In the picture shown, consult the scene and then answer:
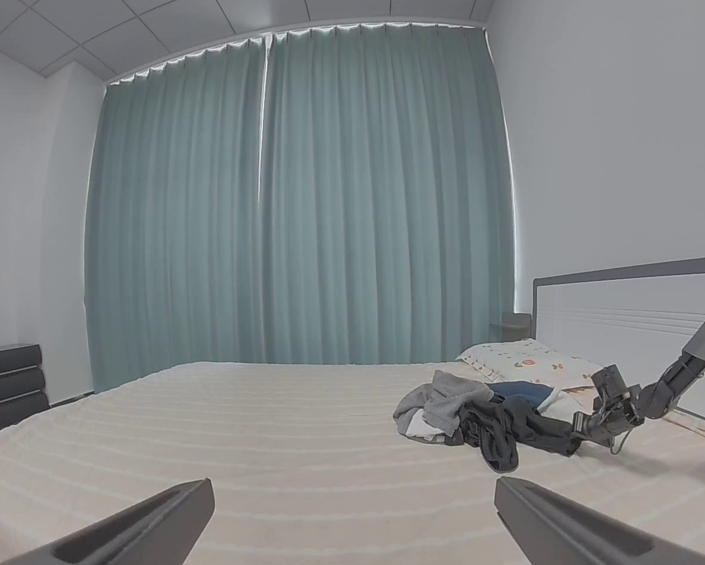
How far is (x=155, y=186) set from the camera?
2.130 m

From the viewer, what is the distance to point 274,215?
2035mm

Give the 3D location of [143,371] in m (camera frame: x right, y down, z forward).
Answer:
(-1.647, 0.643, 2.054)

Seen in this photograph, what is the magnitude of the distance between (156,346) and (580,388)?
260.2cm

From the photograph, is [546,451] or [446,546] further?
[546,451]

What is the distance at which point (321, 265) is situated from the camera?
199.4 cm

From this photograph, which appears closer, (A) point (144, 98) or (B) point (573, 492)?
(B) point (573, 492)

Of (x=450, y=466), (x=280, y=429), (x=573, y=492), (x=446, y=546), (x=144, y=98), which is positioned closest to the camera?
(x=446, y=546)

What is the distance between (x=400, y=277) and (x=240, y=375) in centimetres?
113.3

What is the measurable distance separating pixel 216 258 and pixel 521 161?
2109 mm

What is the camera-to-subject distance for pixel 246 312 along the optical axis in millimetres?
2013

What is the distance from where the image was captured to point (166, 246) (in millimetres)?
2094

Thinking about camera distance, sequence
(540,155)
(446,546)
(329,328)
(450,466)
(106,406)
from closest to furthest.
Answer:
1. (446,546)
2. (450,466)
3. (106,406)
4. (540,155)
5. (329,328)

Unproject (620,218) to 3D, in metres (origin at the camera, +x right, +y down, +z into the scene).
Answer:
(1.001, -0.277, 0.937)

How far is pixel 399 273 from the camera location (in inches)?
77.13

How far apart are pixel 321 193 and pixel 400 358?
1197mm

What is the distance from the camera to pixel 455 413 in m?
0.647

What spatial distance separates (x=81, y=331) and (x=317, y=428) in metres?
2.542

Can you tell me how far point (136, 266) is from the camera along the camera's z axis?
2.105 meters

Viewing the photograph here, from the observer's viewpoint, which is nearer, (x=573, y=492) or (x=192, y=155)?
(x=573, y=492)

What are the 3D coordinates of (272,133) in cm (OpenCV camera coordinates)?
(-55.8, -106.5, 207.3)

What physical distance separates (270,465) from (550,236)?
1.652 meters

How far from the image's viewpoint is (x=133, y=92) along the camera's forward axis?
7.260 ft
